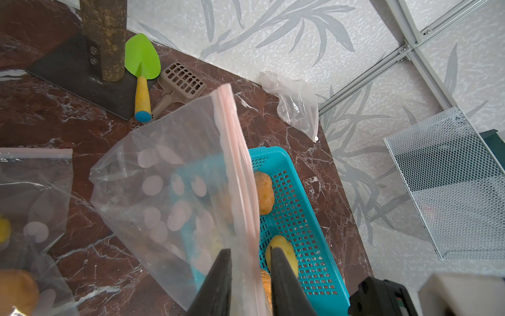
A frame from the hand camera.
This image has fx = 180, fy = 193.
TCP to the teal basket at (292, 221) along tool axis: 23.1 cm
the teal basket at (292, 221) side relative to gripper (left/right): right
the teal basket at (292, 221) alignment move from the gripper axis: right: 9.2 cm; down: 21.1 cm
